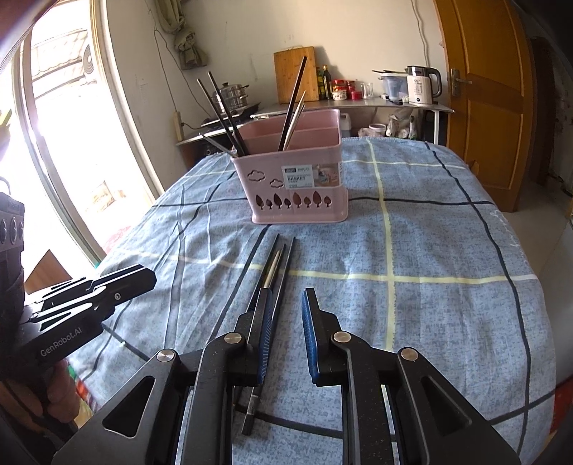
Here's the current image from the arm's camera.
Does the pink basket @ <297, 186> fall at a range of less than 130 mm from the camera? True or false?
False.
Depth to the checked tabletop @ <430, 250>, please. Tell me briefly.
220 mm.
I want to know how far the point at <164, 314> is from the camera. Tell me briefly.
236 mm or so.
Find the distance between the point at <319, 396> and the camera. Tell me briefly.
Roughly 143 mm from the viewpoint.
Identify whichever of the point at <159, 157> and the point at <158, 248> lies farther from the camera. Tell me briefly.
The point at <159, 157> is the farther one.
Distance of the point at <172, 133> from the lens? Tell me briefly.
It's 1341 mm away.
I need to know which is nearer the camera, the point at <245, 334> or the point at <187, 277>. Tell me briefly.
The closer one is the point at <245, 334>.
